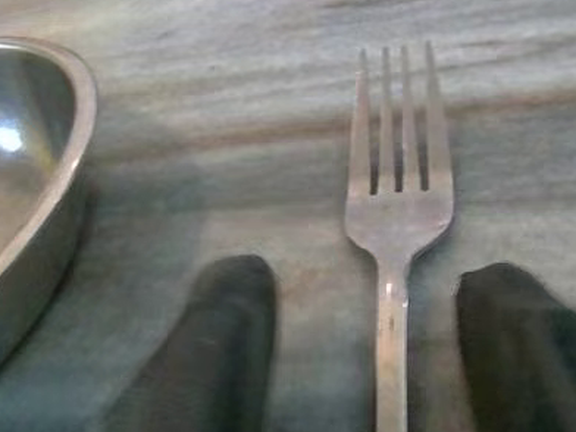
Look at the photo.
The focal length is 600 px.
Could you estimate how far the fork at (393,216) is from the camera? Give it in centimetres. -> 12.3 cm.
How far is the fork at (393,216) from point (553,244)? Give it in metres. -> 0.032 m.
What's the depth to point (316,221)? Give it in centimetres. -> 13.1 cm.
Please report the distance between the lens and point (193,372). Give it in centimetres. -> 7.4 cm.
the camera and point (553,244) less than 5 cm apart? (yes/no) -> No.
